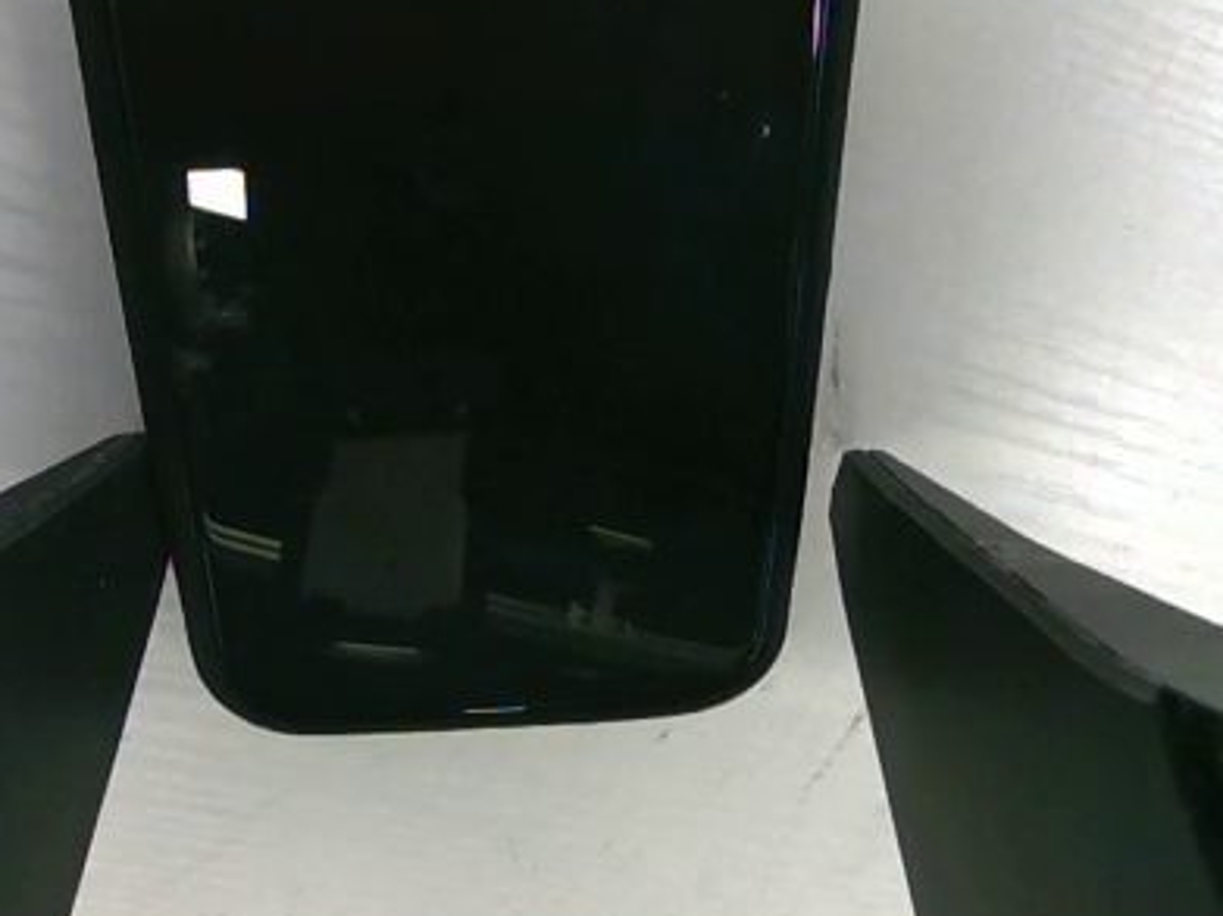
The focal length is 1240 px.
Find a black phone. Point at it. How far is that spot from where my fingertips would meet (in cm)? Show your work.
Where the fingertips would meet: at (499, 468), depth ≈ 14.9 cm
Black phone: at (470, 126), depth ≈ 12.4 cm
Forward = object depth − fingertip depth = 12.4 − 14.9 = -2.5 cm
Right of the fingertips ≈ -0.2 cm
Down from the fingertips ≈ -3.7 cm
Total distance = √(forward² + right² + down²) = √((-2.5)² + (-0.2)² + (-3.7)²) = 4.5 cm
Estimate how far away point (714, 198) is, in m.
0.130
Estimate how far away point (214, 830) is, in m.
0.181
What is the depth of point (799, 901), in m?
0.198
